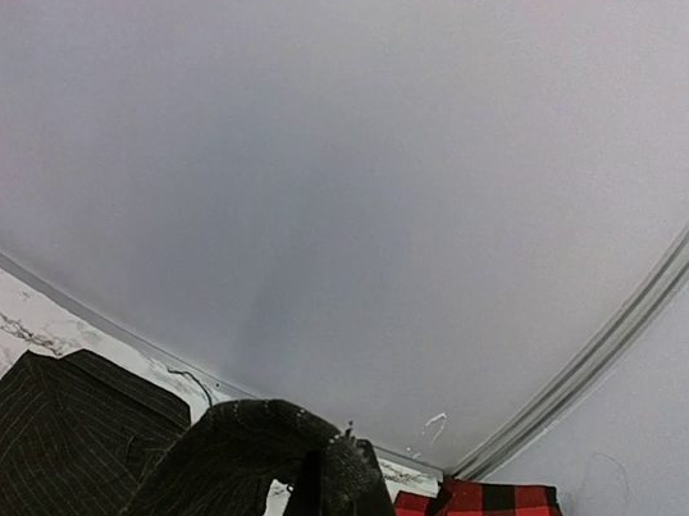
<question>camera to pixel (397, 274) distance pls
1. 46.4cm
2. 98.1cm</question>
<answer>1.</answer>
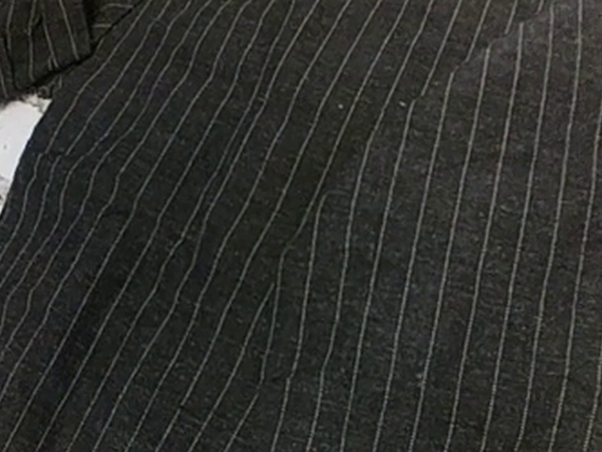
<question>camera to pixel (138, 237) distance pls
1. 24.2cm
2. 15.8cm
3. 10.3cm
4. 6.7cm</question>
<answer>1.</answer>
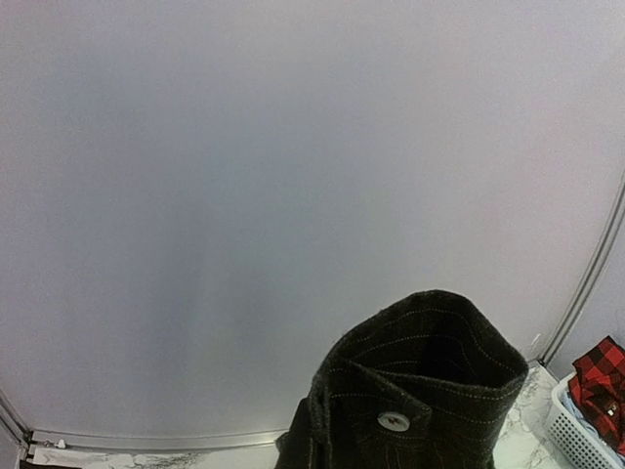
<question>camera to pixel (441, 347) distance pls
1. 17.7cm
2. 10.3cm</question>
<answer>2.</answer>
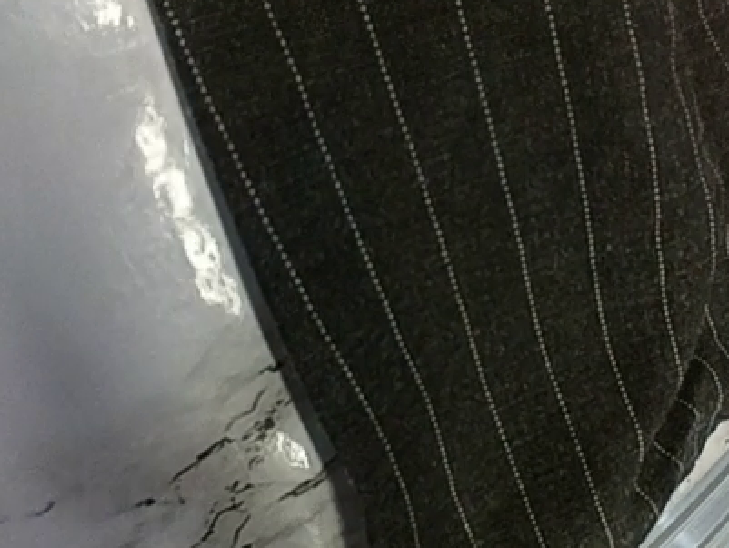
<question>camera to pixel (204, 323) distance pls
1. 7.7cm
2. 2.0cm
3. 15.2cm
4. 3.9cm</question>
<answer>1.</answer>
